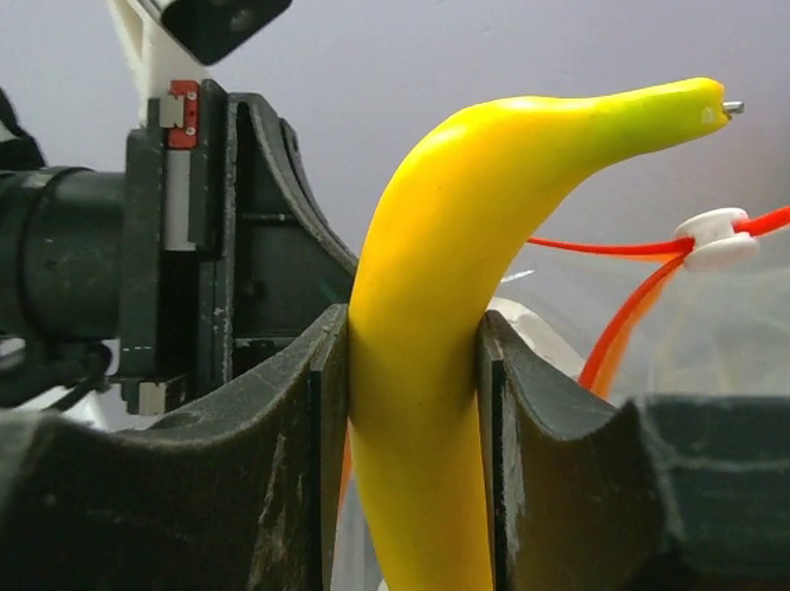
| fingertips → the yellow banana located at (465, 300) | 27 millimetres |
